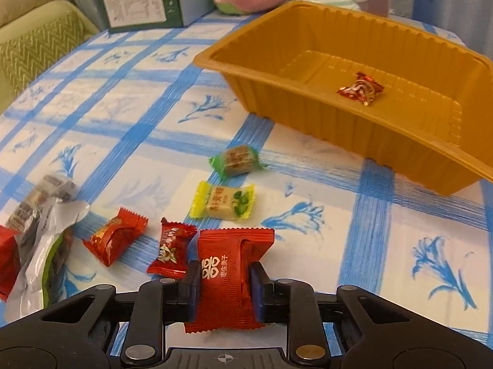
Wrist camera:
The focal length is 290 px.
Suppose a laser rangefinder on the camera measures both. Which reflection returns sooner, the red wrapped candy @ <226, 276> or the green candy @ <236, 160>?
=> the red wrapped candy
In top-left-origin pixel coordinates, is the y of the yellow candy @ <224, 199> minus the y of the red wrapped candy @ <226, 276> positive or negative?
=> negative
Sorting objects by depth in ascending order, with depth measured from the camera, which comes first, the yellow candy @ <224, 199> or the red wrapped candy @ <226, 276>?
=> the red wrapped candy
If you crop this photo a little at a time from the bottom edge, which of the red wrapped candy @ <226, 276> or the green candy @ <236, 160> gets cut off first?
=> the red wrapped candy
